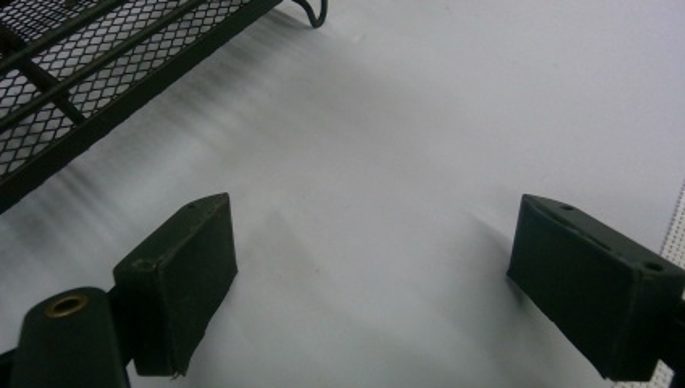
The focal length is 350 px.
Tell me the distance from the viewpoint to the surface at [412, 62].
14 centimetres.
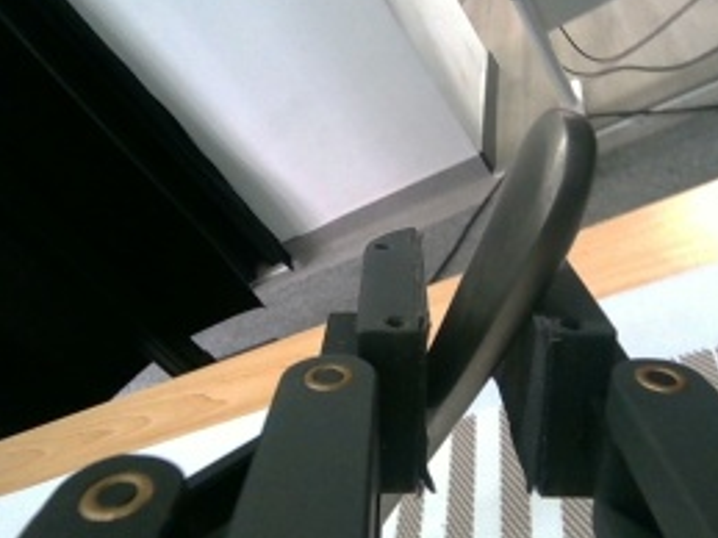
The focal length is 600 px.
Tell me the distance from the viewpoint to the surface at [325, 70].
166 centimetres.
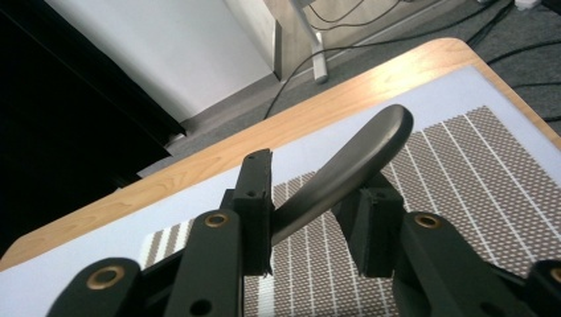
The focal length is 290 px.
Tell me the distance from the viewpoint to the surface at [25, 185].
123 centimetres.
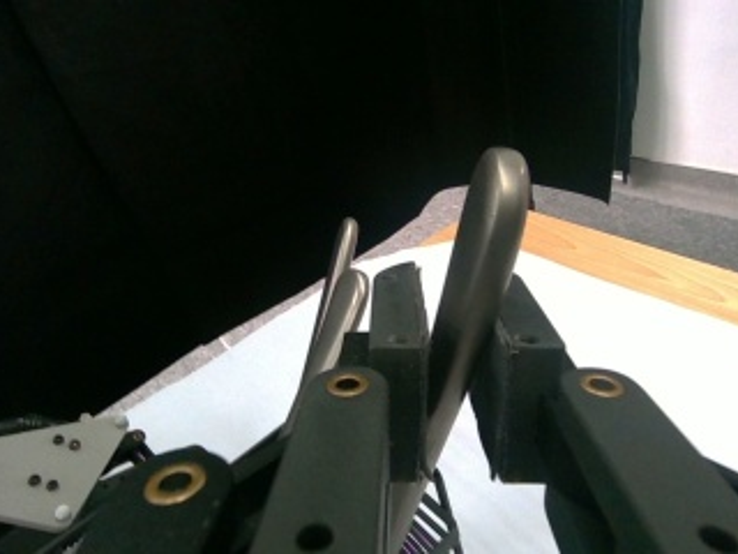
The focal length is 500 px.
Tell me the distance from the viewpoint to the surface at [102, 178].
102 centimetres.
